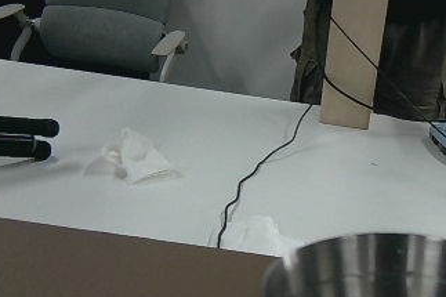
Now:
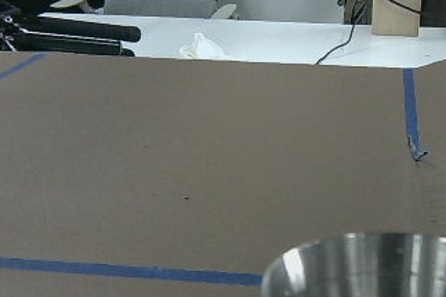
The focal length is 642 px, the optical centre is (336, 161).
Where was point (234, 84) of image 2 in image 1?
[139, 293]
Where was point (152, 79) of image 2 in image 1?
[43, 276]
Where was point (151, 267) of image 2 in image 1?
out of view
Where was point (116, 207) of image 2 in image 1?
out of view
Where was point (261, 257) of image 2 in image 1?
out of view
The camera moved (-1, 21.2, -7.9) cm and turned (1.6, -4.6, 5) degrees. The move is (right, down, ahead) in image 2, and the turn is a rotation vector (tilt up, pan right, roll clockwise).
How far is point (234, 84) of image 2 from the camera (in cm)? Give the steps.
In image 1: (139, 293)
Lens distortion: small
With the camera's turn undone = (139, 293) rotated by (-1.6, 4.6, -5) degrees = (206, 323)
Shift in y = 323 - 84 = 239 px
Pixels from centre = 323 - 161 = 162 px
Depth = (focal length * move down - pixels from centre * move ahead) / shift = (642 * 21.2 - 162 * (-7.9)) / 239 = (13610.4 - (-1279.8)) / 239 = 14890.2 / 239 = 62.3 cm
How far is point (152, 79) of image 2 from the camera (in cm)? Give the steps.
In image 1: (43, 276)
Lens distortion: small
With the camera's turn undone = (43, 276) rotated by (-1.6, 4.6, -5) degrees = (113, 313)
Shift in y = 313 - 79 = 234 px
Pixels from centre = 313 - 161 = 152 px
Depth = (focal length * move down - pixels from centre * move ahead) / shift = (642 * 21.2 - 152 * (-7.9)) / 234 = (13610.4 - (-1200.8)) / 234 = 14811.2 / 234 = 63.3 cm
